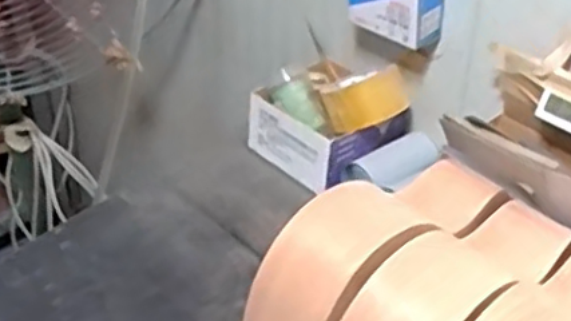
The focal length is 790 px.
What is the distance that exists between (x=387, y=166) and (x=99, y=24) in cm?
48.2

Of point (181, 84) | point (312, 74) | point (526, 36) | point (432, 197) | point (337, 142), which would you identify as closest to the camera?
point (432, 197)

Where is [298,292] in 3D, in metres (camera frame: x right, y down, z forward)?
(0.011, 0.103, 0.619)

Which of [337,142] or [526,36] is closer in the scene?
[526,36]

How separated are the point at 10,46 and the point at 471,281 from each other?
868 mm

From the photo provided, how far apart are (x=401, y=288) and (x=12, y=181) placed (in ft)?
4.166

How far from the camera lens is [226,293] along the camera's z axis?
0.859 metres

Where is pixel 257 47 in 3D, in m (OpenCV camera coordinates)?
(-0.044, -0.176, 1.223)

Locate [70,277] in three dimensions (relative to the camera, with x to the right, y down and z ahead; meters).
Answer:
(-0.235, 0.128, 0.878)

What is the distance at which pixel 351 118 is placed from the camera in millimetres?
968

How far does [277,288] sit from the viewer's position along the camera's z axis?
63.1cm

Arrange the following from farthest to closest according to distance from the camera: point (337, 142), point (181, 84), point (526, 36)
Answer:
point (181, 84)
point (337, 142)
point (526, 36)

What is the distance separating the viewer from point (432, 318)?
0.565 m

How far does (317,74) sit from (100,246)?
0.354 m

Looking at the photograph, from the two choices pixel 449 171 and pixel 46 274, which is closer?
pixel 449 171

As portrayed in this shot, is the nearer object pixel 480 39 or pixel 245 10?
pixel 480 39

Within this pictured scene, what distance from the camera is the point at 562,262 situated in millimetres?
680

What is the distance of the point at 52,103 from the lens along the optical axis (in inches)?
64.13

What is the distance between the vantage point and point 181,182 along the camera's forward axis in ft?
3.351

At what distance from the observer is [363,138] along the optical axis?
3.148 feet

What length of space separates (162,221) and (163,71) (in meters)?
0.524

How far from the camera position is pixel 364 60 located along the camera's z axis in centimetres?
105.8

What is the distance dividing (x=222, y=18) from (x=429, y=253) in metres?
0.727
